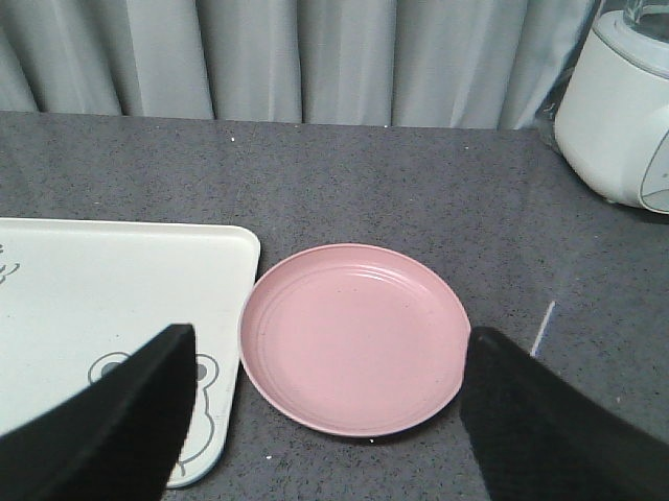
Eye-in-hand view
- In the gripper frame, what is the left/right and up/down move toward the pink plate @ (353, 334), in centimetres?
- 2.2 centimetres to the right; 17.8 centimetres down
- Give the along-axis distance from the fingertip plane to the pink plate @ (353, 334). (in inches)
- roughly 11.7 inches
